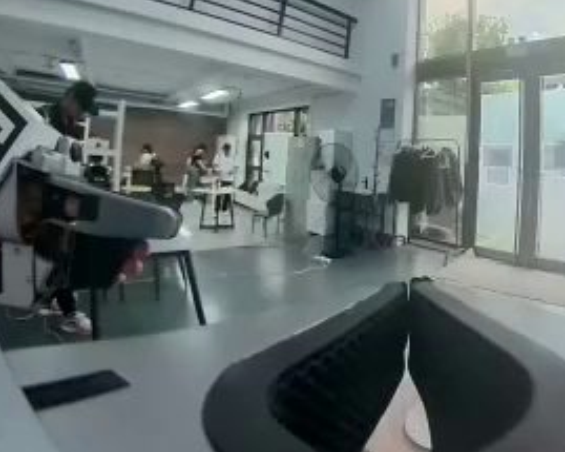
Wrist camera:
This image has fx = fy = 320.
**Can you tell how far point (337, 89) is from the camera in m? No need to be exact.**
4.4 meters

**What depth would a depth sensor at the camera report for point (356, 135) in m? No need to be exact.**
4.5 meters

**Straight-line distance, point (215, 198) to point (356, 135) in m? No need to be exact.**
2.5 meters

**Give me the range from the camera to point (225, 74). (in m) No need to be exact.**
4.3 meters

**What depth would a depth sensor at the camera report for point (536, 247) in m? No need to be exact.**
2.9 meters

